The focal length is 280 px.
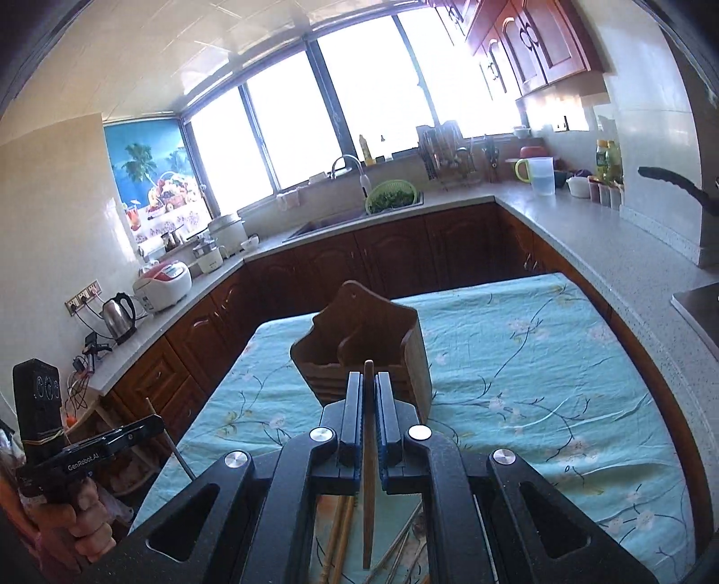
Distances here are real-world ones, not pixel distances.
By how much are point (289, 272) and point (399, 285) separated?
0.618m

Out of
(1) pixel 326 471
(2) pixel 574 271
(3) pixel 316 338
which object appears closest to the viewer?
(1) pixel 326 471

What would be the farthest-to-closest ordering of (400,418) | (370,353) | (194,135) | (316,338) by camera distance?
1. (194,135)
2. (316,338)
3. (370,353)
4. (400,418)

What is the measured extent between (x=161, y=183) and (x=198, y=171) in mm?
462

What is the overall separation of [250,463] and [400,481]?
4.2 centimetres

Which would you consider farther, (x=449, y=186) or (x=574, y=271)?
(x=449, y=186)

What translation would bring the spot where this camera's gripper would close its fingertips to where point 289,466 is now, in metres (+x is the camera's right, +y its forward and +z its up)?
(-0.021, -0.066, -0.006)

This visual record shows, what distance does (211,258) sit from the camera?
143.1 centimetres

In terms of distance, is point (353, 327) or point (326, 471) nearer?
point (326, 471)

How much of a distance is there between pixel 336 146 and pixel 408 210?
3.230 ft

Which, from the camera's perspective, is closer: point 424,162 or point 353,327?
point 353,327

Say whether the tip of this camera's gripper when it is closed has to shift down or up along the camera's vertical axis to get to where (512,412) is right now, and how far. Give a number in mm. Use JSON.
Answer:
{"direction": "down", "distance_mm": 87}

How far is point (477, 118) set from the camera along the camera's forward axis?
1485 millimetres

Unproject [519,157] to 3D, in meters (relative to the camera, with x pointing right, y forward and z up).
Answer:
(1.017, 1.408, 0.985)

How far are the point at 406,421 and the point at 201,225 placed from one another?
7.719 feet

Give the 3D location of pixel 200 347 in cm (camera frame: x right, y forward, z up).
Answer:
(-75.2, 109.9, -18.6)

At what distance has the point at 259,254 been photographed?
4.805ft

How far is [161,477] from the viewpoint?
28.6 centimetres

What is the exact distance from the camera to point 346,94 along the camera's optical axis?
4.985 ft

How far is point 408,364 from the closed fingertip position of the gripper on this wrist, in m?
0.133

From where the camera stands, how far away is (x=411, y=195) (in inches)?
57.16

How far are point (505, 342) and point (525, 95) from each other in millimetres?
1325

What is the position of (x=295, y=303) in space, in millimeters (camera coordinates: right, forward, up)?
(-417, 1632, 24)

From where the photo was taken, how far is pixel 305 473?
0.061 metres

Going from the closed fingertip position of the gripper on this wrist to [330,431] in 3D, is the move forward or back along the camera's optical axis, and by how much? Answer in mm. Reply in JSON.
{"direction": "back", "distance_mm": 52}

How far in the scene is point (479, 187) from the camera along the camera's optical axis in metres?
1.296

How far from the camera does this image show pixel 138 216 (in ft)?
4.193
